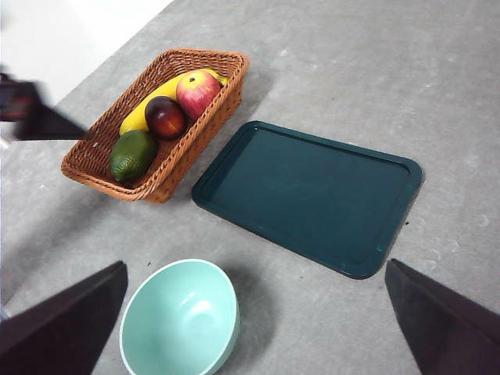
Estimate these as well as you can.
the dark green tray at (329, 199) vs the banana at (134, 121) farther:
banana
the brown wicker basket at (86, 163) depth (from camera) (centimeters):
54.2
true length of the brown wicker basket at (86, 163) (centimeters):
29.1
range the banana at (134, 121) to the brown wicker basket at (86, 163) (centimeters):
9.7
